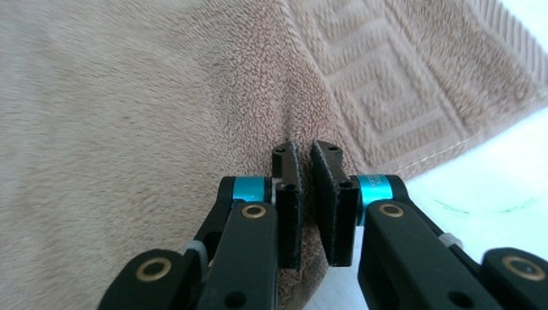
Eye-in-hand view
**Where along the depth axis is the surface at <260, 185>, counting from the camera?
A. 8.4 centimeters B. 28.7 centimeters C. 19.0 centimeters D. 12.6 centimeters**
A. 8.4 centimeters

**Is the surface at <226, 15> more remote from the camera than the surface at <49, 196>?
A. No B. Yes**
B. Yes

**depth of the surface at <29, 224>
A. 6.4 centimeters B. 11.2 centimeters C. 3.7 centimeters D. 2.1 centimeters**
B. 11.2 centimeters

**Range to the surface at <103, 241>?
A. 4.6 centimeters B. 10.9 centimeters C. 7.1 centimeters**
B. 10.9 centimeters

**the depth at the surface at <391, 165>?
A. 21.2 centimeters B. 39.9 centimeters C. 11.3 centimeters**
C. 11.3 centimeters

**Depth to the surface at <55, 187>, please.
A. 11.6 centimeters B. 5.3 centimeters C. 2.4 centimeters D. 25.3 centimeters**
A. 11.6 centimeters

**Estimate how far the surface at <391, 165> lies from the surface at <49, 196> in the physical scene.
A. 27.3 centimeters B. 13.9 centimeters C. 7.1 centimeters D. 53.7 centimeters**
B. 13.9 centimeters

